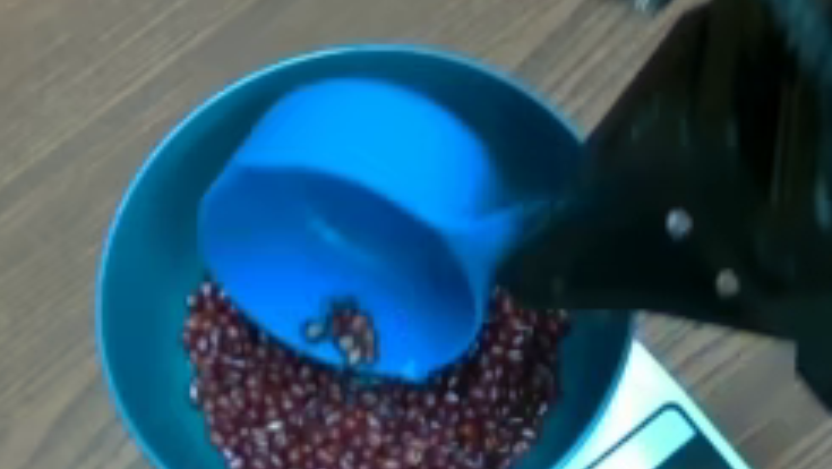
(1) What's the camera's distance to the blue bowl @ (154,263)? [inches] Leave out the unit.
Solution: 14.5
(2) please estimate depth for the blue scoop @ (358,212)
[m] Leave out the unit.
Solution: 0.296
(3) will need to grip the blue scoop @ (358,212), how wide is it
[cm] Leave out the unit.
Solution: 8.0
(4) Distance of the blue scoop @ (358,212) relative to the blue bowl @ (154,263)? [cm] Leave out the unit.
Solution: 10.2
